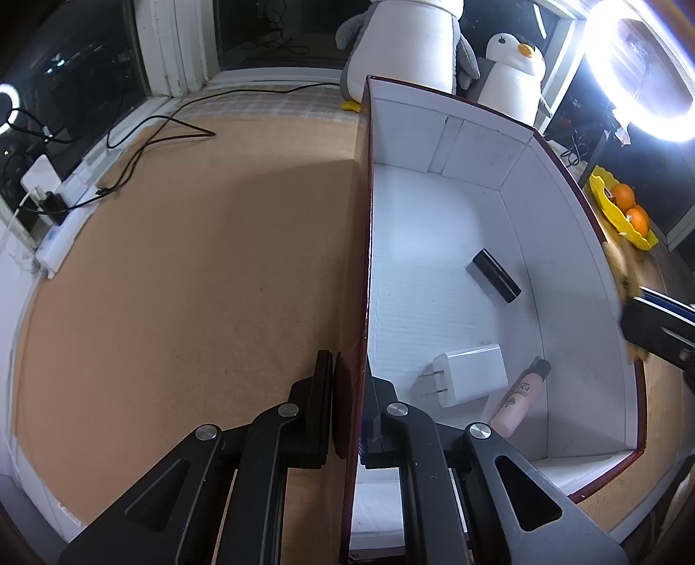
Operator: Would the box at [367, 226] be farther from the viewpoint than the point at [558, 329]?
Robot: No.
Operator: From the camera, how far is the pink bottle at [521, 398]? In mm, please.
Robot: Close to 150 mm.
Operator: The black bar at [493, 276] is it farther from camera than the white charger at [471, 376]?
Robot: Yes.
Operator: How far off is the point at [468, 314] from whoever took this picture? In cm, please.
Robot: I'd estimate 19.7 cm.
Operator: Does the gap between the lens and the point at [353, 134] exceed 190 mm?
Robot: Yes.
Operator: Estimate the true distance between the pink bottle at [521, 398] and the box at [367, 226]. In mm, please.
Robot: Somewhere around 166 mm.
